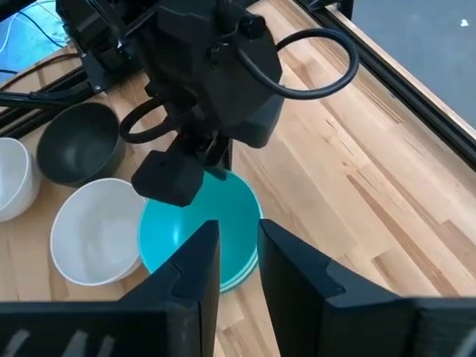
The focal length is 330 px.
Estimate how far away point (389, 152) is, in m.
0.476
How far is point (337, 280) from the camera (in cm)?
6.6
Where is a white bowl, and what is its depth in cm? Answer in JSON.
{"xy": [95, 228], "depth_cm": 50.8}
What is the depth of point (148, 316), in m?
0.035
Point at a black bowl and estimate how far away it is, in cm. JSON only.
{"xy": [81, 145], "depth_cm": 57.7}
